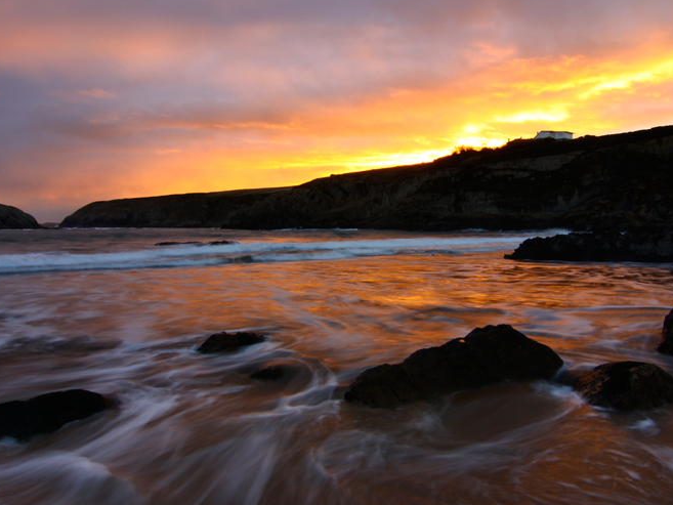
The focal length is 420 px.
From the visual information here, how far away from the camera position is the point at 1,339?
4.46 meters

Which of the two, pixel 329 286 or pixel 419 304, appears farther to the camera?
pixel 329 286

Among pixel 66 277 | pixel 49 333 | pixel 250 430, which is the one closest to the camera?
pixel 250 430

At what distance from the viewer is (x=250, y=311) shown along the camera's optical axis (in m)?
5.50

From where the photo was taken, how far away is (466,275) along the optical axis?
8.44 metres

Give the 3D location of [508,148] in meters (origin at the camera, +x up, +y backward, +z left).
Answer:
(11.17, -43.99, -18.46)

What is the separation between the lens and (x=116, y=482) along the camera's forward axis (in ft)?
6.60

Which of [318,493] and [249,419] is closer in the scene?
[318,493]

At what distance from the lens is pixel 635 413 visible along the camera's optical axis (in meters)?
2.17

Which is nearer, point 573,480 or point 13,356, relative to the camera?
point 573,480

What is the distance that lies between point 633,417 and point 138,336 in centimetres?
427

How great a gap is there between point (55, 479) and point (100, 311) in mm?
4124

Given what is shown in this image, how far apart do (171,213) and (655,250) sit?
78.9 metres

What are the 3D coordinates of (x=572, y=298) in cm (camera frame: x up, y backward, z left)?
(-63, -554, -320)

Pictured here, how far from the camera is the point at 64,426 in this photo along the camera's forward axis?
2.53m

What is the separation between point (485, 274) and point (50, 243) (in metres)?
21.9

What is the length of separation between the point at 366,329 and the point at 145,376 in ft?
6.72

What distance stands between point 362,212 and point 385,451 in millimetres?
42961

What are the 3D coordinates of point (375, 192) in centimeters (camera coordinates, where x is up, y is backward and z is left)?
(661, -4619, -436)

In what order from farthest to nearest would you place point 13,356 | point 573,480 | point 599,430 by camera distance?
point 13,356
point 599,430
point 573,480

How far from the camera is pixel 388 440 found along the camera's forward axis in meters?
2.12

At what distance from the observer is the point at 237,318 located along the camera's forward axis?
5.17 meters

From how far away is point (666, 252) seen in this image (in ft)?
31.7
